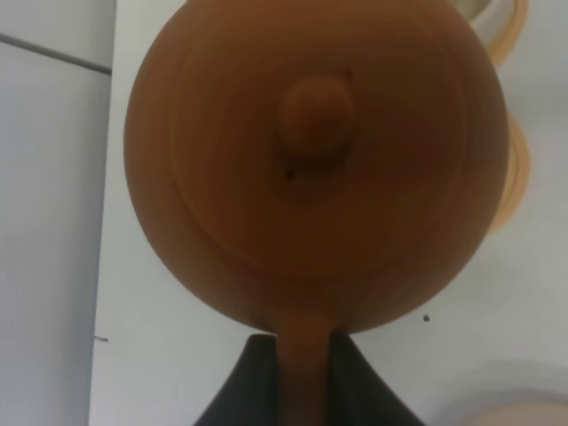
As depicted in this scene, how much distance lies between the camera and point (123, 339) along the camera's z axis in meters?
0.30

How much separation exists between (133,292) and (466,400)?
0.18 m

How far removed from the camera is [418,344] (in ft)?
0.87

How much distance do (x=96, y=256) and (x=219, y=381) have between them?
0.10 m

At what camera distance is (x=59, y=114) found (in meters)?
0.31

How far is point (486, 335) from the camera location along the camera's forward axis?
0.844 ft

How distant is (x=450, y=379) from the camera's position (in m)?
0.26

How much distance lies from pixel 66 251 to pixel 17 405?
87mm

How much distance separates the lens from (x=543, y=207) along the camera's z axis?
0.820ft

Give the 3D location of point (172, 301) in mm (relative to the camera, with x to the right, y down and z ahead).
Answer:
(-59, 48, 291)

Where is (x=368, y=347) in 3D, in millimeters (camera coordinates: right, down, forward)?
(43, 68, 272)

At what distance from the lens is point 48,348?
308 mm

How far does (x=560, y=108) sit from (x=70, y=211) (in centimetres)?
26.1

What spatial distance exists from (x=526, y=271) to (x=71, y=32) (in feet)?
0.90

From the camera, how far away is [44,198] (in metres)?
0.31

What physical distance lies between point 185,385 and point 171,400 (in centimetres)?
1.2

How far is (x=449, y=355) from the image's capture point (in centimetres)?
26.2

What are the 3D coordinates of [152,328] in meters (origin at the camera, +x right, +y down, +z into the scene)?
(-0.071, 0.064, 0.295)
